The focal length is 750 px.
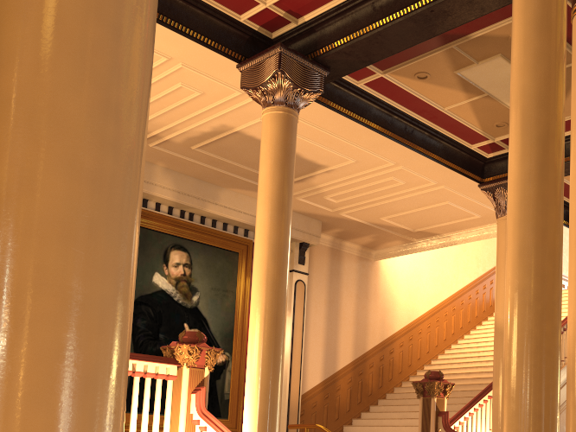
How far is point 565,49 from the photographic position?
496cm

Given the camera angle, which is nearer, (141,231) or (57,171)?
(57,171)

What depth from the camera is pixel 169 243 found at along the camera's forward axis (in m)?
12.4

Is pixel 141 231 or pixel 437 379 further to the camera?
pixel 141 231

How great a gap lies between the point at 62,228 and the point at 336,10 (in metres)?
6.38

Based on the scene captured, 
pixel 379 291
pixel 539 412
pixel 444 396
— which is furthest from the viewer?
pixel 379 291

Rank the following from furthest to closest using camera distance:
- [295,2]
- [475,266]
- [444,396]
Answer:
[475,266]
[444,396]
[295,2]

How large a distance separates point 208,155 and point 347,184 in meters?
2.23

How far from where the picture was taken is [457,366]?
52.1ft

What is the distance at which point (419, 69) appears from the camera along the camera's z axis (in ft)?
27.9

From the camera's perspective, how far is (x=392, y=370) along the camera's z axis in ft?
51.9

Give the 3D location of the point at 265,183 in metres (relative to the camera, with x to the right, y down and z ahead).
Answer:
(-0.21, -0.30, 7.53)

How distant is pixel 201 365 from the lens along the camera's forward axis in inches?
315

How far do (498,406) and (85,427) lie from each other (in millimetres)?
9055

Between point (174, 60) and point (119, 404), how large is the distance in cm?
778

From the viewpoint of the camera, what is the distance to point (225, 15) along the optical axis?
7822 mm

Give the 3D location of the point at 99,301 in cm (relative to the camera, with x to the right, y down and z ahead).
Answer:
(-37, 17, 154)

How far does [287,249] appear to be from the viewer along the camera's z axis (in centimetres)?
739

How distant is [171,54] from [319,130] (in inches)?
94.1

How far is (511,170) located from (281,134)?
3.25 meters

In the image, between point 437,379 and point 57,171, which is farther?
point 437,379

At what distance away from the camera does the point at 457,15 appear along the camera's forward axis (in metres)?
6.94

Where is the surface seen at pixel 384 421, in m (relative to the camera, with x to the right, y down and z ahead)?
(1.89, 3.93, 14.10)
